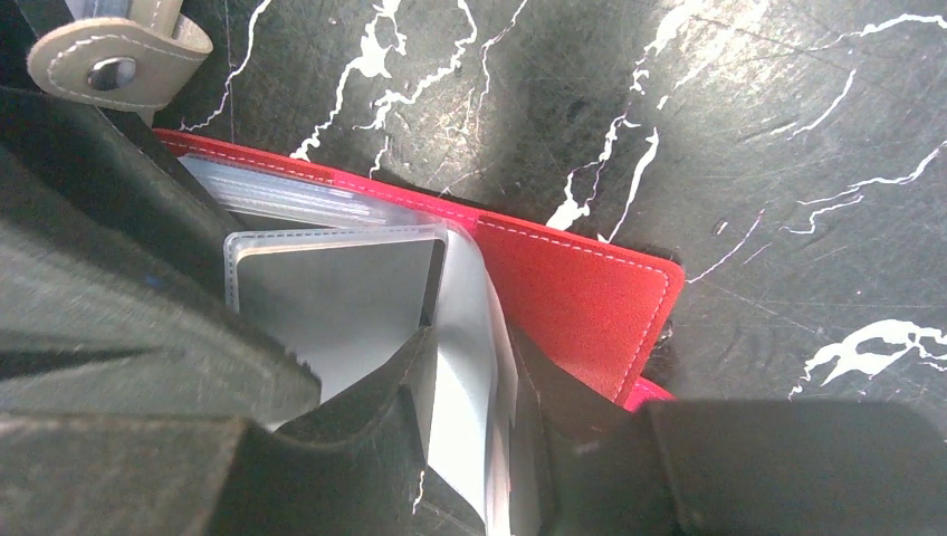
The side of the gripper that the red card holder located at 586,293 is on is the right.
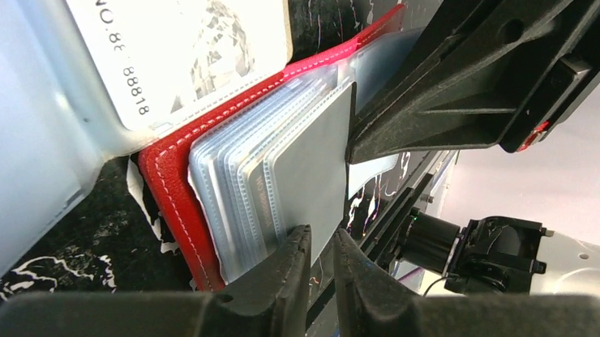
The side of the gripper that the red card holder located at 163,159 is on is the left.
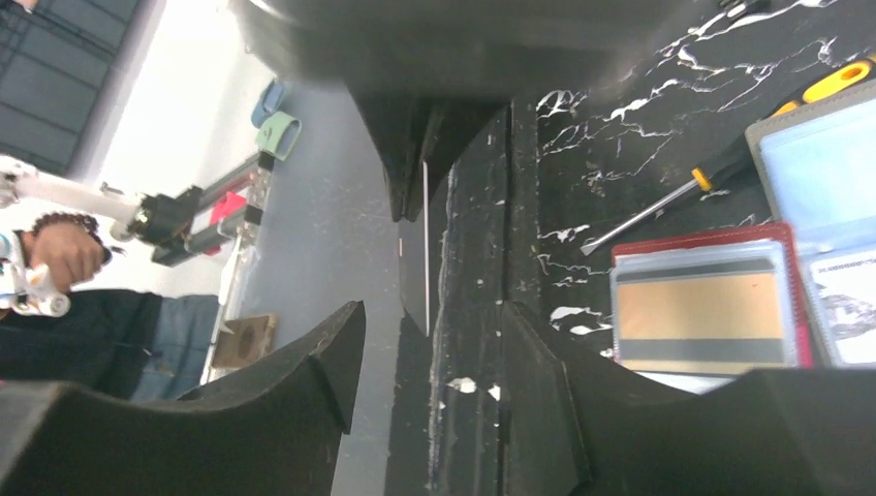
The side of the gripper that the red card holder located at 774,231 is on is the right.
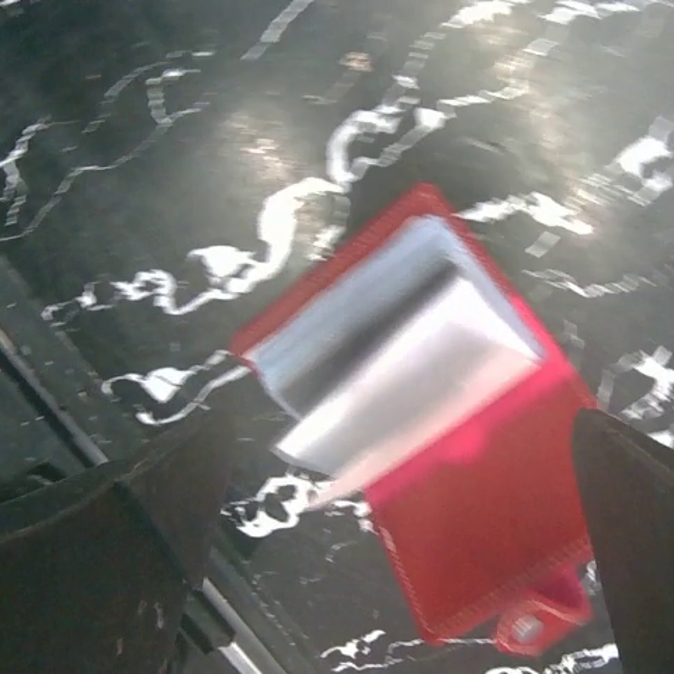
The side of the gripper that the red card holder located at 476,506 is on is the right.
